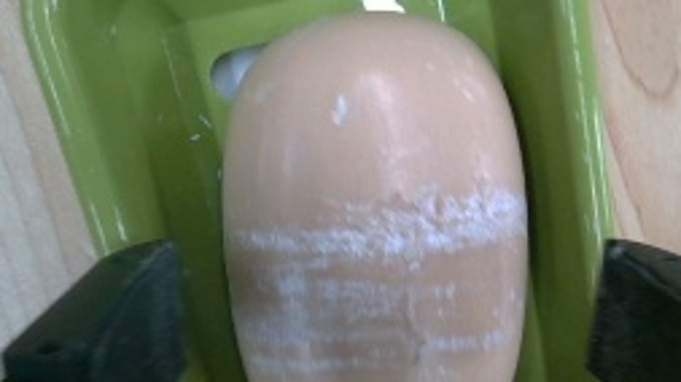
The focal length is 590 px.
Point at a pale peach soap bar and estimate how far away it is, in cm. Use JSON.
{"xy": [378, 243], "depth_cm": 8.6}
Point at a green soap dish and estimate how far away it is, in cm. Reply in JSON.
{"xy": [74, 111], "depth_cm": 9.2}
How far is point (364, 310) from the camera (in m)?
0.10
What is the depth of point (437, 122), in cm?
8.5
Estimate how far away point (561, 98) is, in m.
0.10
